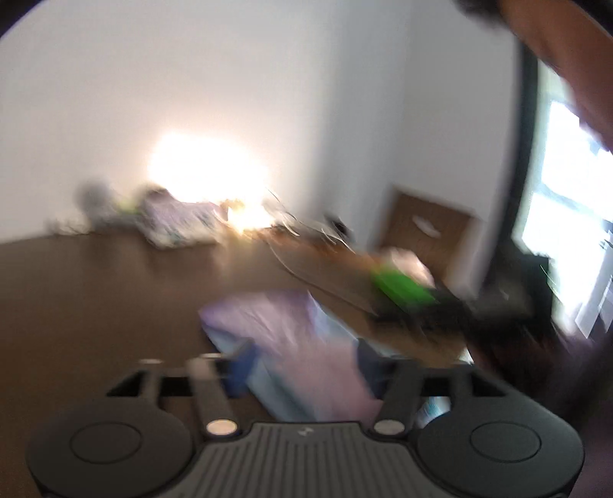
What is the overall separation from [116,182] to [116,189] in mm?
20

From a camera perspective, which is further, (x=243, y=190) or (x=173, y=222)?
(x=243, y=190)

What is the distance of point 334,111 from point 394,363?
111.9cm

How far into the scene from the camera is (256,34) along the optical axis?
0.650 m

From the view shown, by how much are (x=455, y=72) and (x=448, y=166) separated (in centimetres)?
51.6

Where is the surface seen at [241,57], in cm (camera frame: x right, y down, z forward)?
(-20.8, -67.2, 66.4)

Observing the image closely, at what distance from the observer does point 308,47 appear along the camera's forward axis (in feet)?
2.569

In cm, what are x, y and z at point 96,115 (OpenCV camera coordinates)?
(-53.8, -41.1, 48.6)

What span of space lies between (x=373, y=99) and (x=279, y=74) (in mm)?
517

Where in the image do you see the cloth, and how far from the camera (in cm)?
[291,337], 34.2 cm

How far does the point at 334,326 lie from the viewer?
378 millimetres

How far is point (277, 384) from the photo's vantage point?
26.5cm

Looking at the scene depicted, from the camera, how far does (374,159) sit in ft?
4.121

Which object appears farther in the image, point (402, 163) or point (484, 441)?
point (402, 163)

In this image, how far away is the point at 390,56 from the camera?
1034 mm

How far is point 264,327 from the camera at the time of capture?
35.2cm

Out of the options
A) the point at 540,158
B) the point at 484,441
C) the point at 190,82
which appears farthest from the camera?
the point at 540,158

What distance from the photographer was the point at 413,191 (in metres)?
1.338
